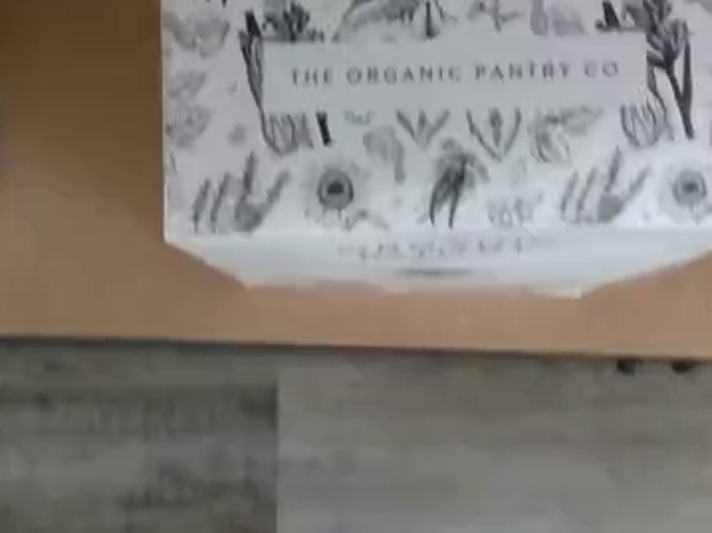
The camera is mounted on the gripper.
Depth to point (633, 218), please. 24.1 cm.
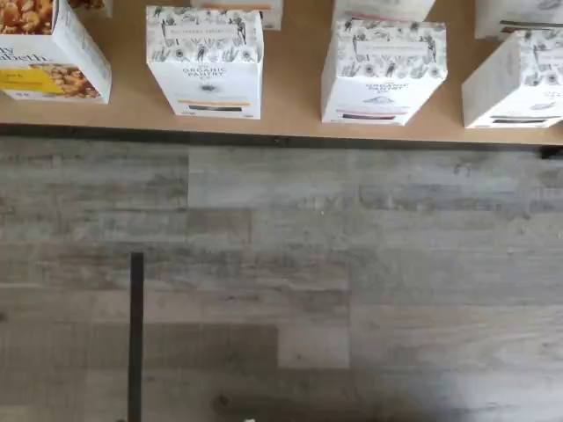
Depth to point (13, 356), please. 76.7 cm.
